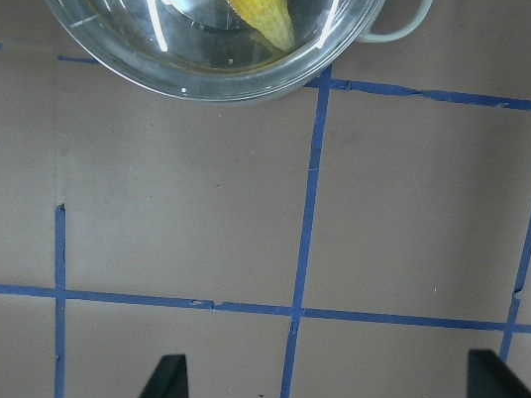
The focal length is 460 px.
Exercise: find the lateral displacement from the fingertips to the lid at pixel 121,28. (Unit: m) Left 0.140m
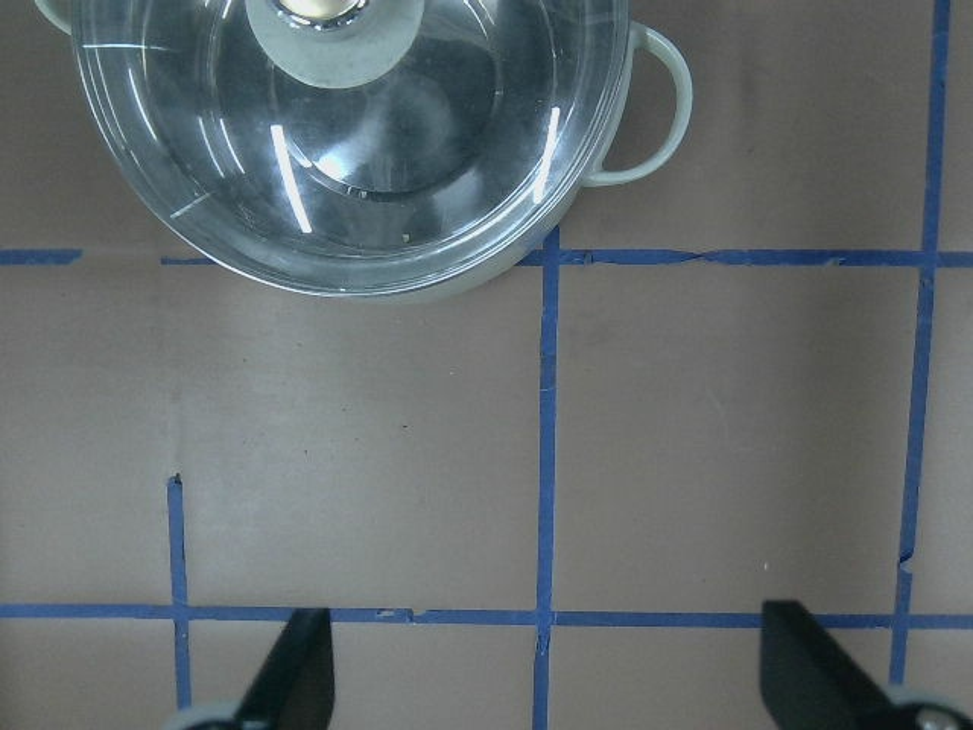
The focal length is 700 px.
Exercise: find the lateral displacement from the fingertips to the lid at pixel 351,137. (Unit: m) Left 0.094m
